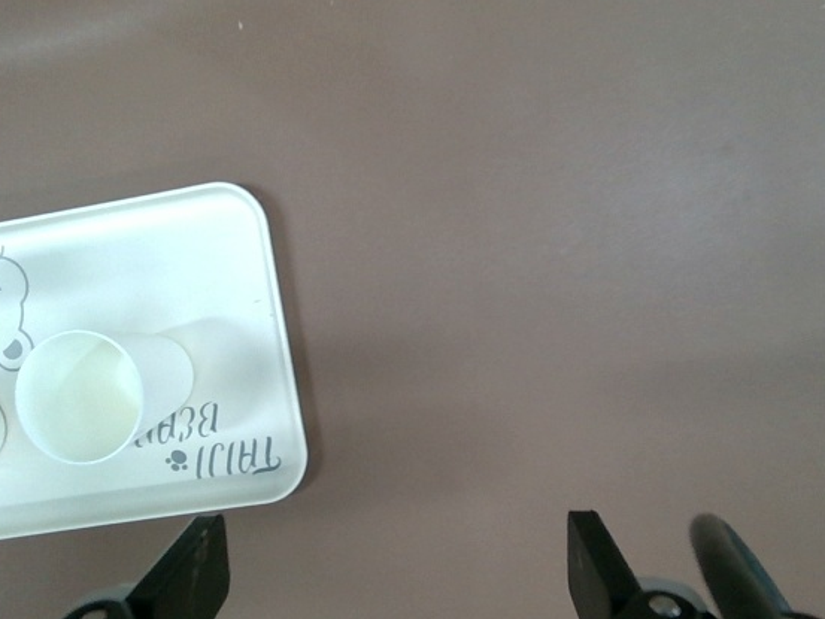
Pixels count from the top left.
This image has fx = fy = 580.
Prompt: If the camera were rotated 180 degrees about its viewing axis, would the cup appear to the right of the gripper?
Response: Yes.

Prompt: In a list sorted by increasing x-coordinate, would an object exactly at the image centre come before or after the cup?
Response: After.

